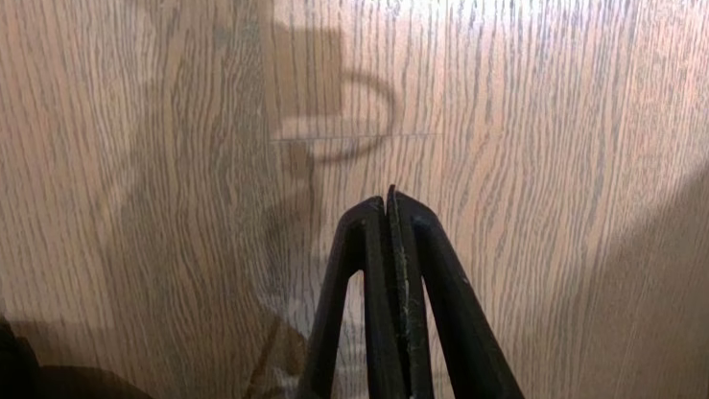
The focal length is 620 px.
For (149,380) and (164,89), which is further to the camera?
(149,380)

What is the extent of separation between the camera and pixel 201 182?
470mm

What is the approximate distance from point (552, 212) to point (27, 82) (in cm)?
40.2

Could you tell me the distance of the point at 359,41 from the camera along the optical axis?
1.428 feet

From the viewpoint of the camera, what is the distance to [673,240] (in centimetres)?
50.3

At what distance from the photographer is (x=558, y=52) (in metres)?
0.443

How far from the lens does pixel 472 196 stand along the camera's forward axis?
18.91 inches

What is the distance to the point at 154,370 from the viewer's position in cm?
53.2

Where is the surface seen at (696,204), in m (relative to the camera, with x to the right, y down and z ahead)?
(0.267, 0.005, 0.491)

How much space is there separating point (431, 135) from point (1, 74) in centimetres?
31.1

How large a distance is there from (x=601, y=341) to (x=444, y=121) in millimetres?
248

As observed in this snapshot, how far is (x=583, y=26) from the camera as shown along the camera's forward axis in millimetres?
439

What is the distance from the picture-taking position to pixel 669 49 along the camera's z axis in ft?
1.461

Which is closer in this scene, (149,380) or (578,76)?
(578,76)

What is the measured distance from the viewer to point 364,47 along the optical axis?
1.431 ft

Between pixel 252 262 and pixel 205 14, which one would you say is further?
pixel 252 262

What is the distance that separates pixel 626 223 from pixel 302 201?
25.6cm

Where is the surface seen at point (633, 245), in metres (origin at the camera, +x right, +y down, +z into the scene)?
(0.224, 0.037, 0.503)

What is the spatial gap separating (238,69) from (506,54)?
7.38 inches

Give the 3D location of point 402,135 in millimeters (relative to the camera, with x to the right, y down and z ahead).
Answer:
(34, -47, 461)

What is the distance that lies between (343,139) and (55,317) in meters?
0.291
